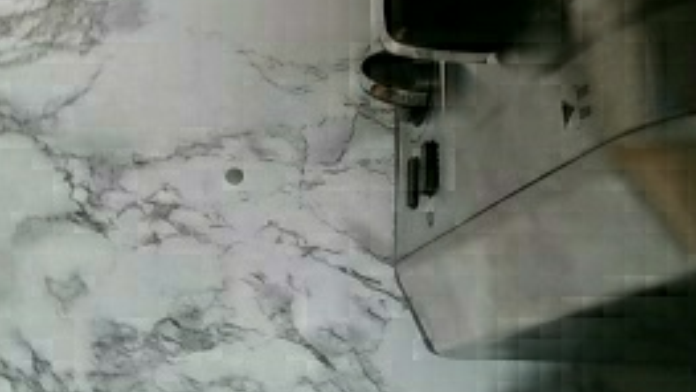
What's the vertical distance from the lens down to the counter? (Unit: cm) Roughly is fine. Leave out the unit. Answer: 28
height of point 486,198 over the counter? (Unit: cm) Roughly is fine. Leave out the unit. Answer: 10
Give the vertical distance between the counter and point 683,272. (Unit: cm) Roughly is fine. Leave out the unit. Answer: 15
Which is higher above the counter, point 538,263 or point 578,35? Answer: point 578,35
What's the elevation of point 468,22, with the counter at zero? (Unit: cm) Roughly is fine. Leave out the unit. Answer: 11
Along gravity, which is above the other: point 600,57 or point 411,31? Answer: point 600,57
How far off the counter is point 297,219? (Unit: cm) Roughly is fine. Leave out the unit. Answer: 0
